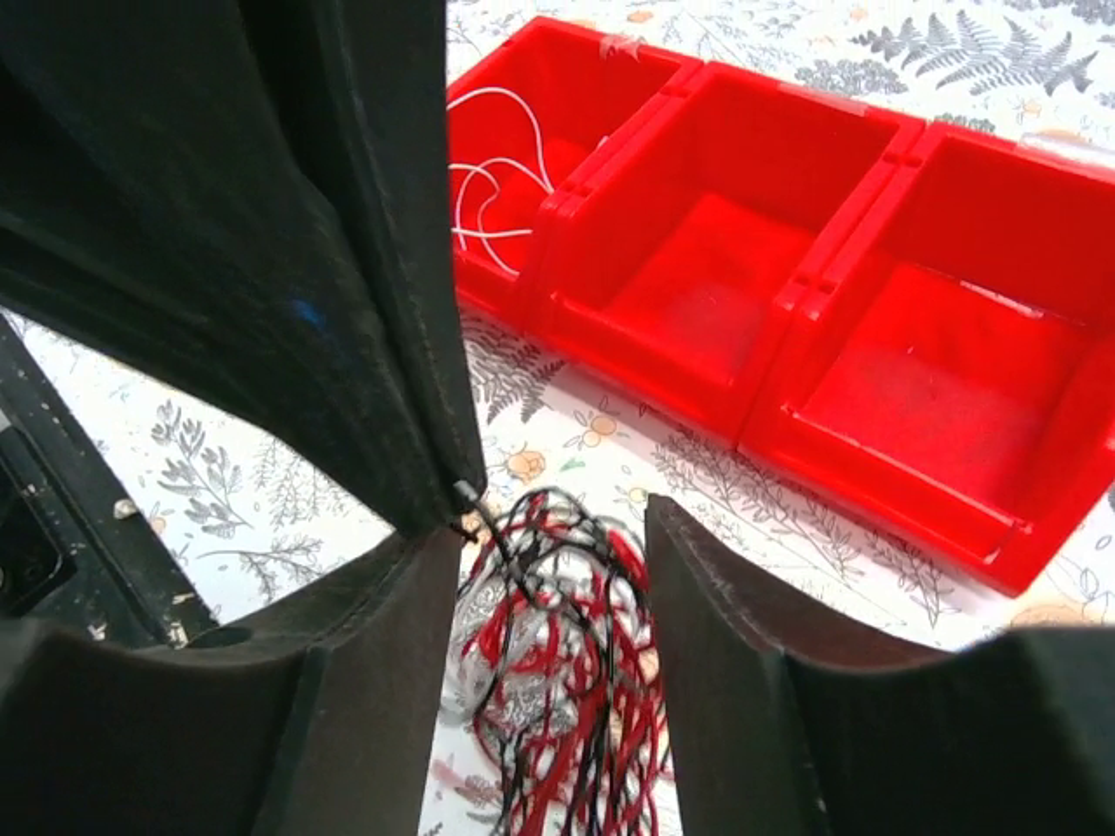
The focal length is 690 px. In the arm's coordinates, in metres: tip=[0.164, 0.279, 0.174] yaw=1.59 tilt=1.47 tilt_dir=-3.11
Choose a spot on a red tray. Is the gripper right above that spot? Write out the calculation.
Red tray: at (889, 312)
Where the gripper would land: (551, 513)
Gap right in the picture ~ 0.155 m
Gap up in the picture ~ 0.183 m
Picture right, in the arm's axes = (cos(yaw), sin(yaw)) = (cos(1.59), sin(1.59)) = (-0.019, 1.000)
Picture up, in the arm's axes = (-sin(yaw), cos(yaw)) = (-1.000, -0.019)
Move = gap right * picture right + gap up * picture up = 0.155 * (-0.019, 1.000) + 0.183 * (-1.000, -0.019) = (-0.186, 0.152) m
Goal = tip + move = (0.164, 0.279) + (-0.186, 0.152) = (-0.022, 0.431) m
Length of the move = sqrt((-0.186)**2 + 0.152**2) = 0.240 m
Lined up (within 0.02 m)? 0.240 >= 0.02, so no
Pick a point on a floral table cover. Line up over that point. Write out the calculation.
Floral table cover: at (253, 523)
Where the gripper would land: (551, 513)
Gap right in the picture ~ -0.177 m
Gap up in the picture ~ 0.083 m
Picture right, in the arm's axes = (cos(yaw), sin(yaw)) = (cos(1.59), sin(1.59)) = (-0.019, 1.000)
Picture up, in the arm's axes = (-sin(yaw), cos(yaw)) = (-1.000, -0.019)
Move = gap right * picture right + gap up * picture up = -0.177 * (-0.019, 1.000) + 0.083 * (-1.000, -0.019) = (-0.080, -0.179) m
Goal = tip + move = (0.164, 0.279) + (-0.080, -0.179) = (0.084, 0.100) m
Length of the move = sqrt((-0.080)**2 + (-0.179)**2) = 0.196 m
Lined up to begin with (within 0.02 m)? 0.196 >= 0.02, so no
